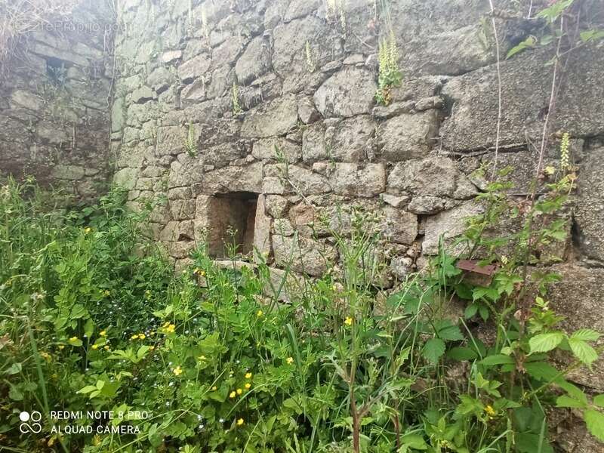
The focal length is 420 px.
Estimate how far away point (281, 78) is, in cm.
230.8
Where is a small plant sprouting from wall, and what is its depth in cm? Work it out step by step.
Location: (388, 69)
Edges: (385, 105), (390, 33)
Span in the image = √((390 − 385)² + (105 − 33)²) = 72 px
True span ≈ 31.6 cm
Distance = focal length × true span ÷ span in the image = 420 × 31.6 ÷ 72 = 184.3 cm
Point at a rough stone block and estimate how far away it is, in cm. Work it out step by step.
Location: (303, 254)
Edges: (272, 248), (334, 261)
Span in the image = √((334 − 272)² + (261 − 248)²) = 63 px
True span ≈ 31.4 cm
Distance = focal length × true span ÷ span in the image = 420 × 31.4 ÷ 63 = 209.3 cm
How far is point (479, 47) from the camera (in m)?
1.636
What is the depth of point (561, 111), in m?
1.449
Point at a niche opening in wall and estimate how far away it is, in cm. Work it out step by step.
Location: (232, 223)
Edges: (221, 257), (241, 192)
Span in the image = √((241 − 221)² + (257 − 192)²) = 68 px
True span ≈ 43.9 cm
Distance = focal length × true span ÷ span in the image = 420 × 43.9 ÷ 68 = 271.1 cm
